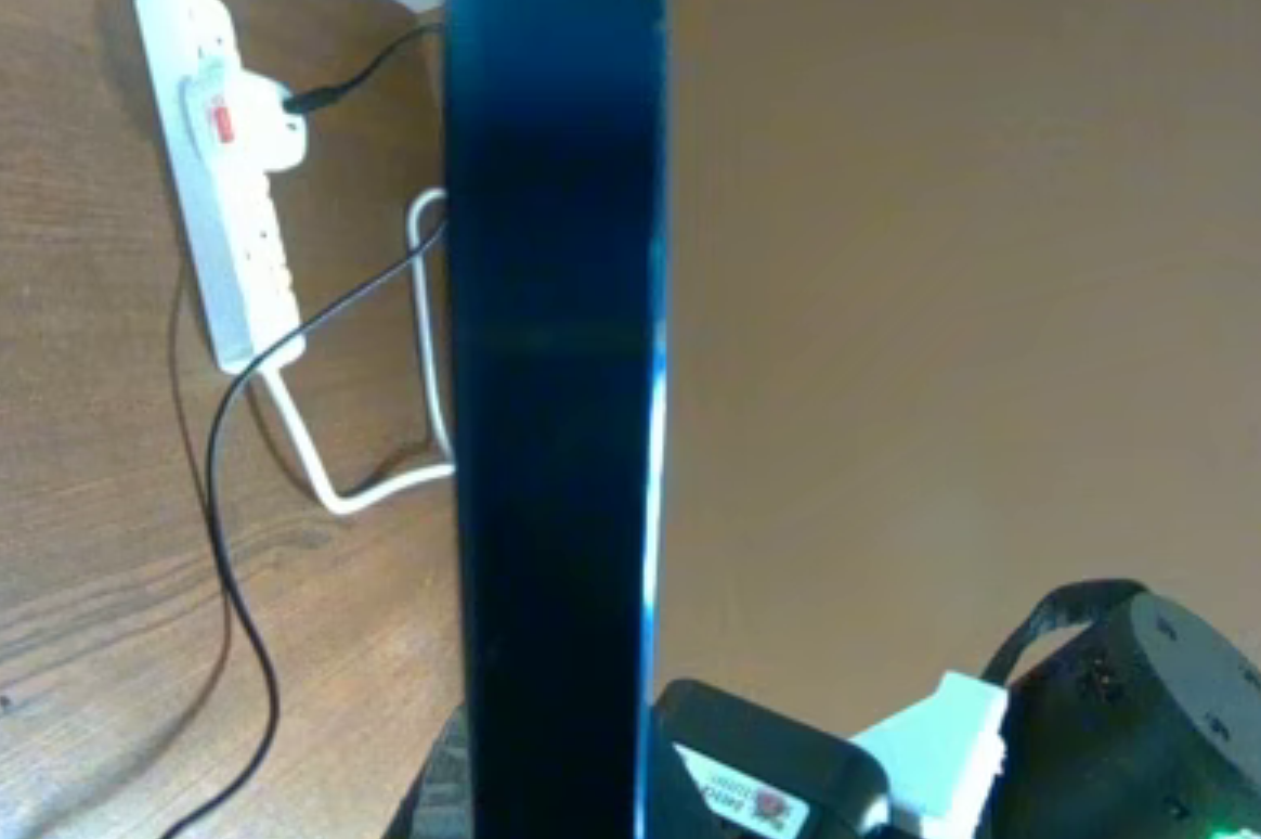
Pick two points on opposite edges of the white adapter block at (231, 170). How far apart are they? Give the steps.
Physical size ≈ 6.5 cm
Edge pixels: (177, 183), (300, 155)
Size in the image = √((300 - 177)² + (183 - 155)²) = 126 px
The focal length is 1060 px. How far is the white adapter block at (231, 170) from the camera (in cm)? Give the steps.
Distance = focal length × physical size / size in the image = 1060 × 6.5 / 126 = 54.7 cm
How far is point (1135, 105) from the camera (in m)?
0.84
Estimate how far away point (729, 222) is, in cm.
93.1
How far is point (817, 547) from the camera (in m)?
0.93
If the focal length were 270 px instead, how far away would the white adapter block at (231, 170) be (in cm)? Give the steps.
Distance = focal length × physical size / size in the image = 270 × 6.5 / 126 = 13.9 cm
